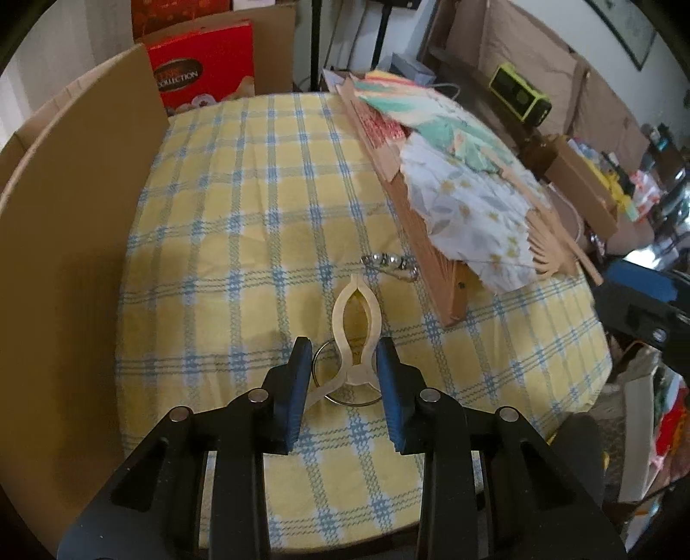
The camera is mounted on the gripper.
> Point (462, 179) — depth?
0.179 m.
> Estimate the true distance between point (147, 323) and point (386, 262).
0.157 m.
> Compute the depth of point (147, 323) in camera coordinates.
0.129 m.
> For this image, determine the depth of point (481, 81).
0.474 m.
